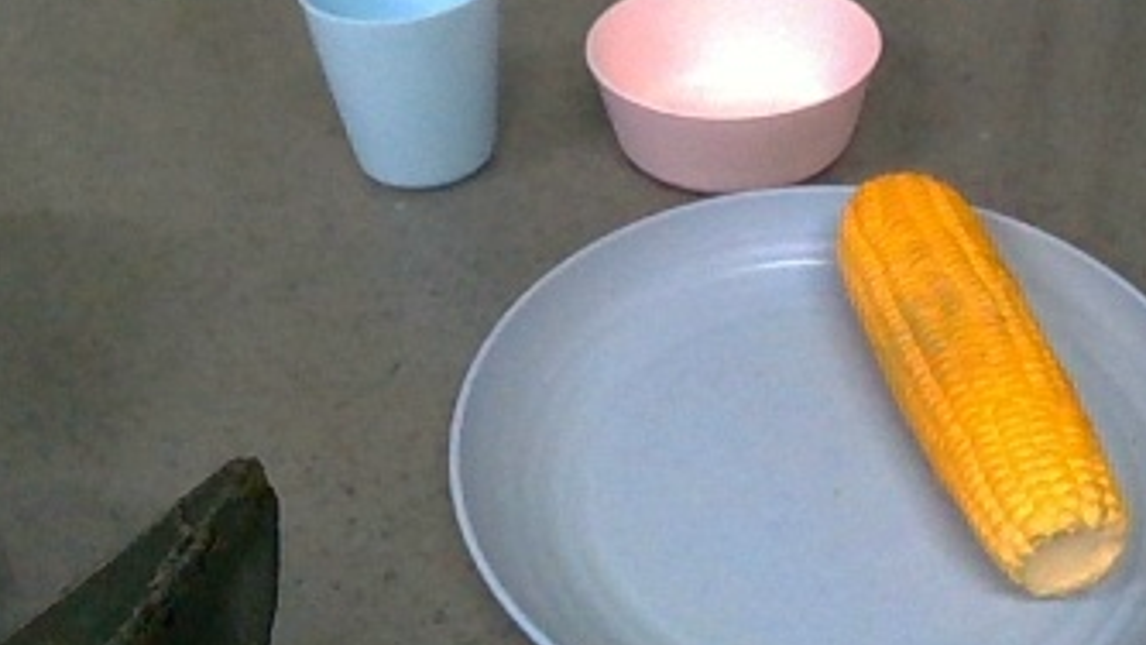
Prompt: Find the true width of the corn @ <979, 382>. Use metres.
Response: 0.045 metres

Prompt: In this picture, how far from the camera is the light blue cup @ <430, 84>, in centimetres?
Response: 52.0 centimetres

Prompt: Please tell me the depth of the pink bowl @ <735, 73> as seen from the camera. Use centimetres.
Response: 60.8 centimetres

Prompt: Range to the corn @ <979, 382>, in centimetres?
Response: 38.3 centimetres

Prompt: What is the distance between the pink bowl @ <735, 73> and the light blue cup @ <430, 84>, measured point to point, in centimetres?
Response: 14.6 centimetres

